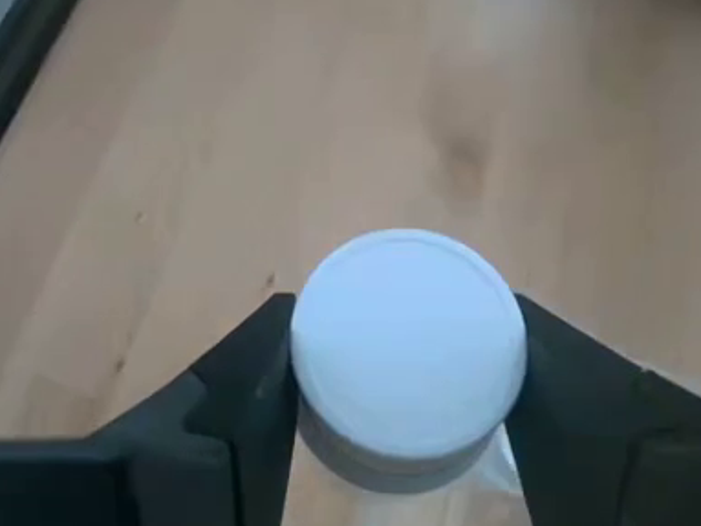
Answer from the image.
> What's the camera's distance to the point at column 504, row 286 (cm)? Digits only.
8.7
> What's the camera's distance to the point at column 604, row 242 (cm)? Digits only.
31.5
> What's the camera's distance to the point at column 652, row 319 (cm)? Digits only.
30.9
